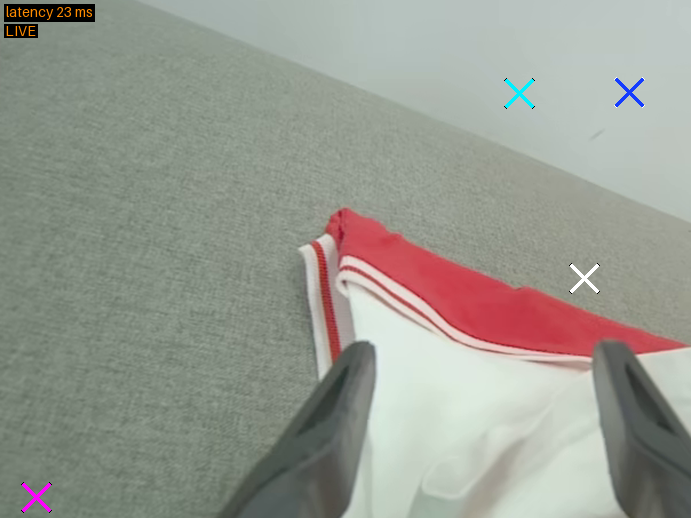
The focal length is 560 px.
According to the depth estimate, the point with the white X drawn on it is 11in from the camera.
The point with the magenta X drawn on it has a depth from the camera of 5in.
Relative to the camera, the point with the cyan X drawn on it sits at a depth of 22in.
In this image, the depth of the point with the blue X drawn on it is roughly 21in.
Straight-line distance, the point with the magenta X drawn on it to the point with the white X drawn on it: 9in.
